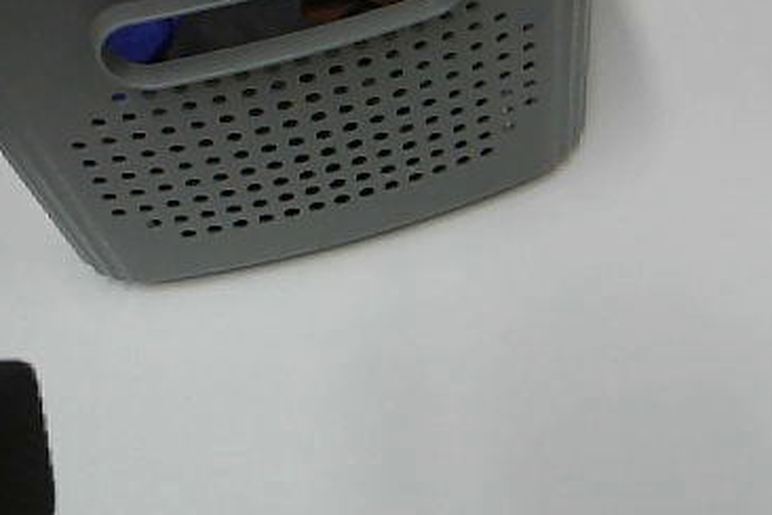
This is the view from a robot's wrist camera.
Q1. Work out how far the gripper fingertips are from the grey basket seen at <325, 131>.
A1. 27.1 cm

